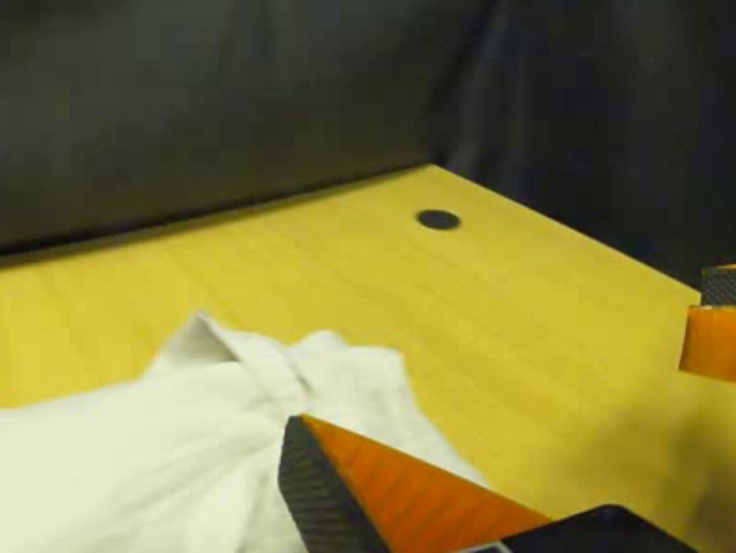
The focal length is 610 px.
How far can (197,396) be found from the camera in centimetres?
37.9

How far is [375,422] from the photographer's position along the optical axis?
380 millimetres

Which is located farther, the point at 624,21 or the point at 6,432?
the point at 624,21

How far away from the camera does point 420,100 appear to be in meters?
0.780

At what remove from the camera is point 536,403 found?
46.4 cm

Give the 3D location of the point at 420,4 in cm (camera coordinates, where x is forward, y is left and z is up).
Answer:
(69.2, -9.0, 37.3)

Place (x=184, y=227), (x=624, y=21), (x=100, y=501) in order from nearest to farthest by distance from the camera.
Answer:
1. (x=100, y=501)
2. (x=184, y=227)
3. (x=624, y=21)

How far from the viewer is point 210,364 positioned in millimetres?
404

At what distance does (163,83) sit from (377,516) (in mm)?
506

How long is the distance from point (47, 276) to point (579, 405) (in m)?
0.476

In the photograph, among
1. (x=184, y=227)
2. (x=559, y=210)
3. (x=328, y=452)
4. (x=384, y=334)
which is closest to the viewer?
(x=328, y=452)

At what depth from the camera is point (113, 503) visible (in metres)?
0.295

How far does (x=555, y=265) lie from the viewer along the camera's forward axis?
665 millimetres

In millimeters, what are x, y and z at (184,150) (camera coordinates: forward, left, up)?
(565, 181, 142)

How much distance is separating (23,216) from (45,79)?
0.491ft

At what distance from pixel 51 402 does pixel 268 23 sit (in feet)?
1.486

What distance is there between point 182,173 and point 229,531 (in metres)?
0.414

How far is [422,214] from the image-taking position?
722 mm

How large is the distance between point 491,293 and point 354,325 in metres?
0.161

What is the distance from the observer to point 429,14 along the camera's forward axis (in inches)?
28.06

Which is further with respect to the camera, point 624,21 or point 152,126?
point 624,21

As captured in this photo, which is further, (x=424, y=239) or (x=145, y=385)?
(x=424, y=239)

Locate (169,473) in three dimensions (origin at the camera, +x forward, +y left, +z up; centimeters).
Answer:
(32.4, 10.5, -13.4)
